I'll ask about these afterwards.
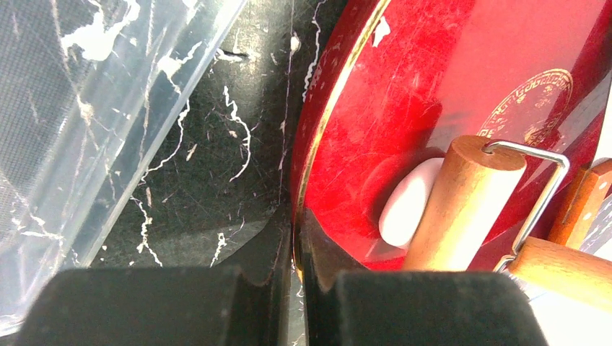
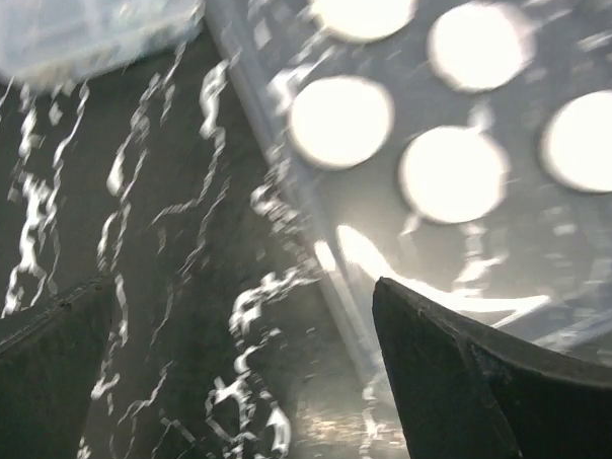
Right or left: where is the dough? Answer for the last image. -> Right.
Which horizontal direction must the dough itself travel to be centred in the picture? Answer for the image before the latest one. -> Left.
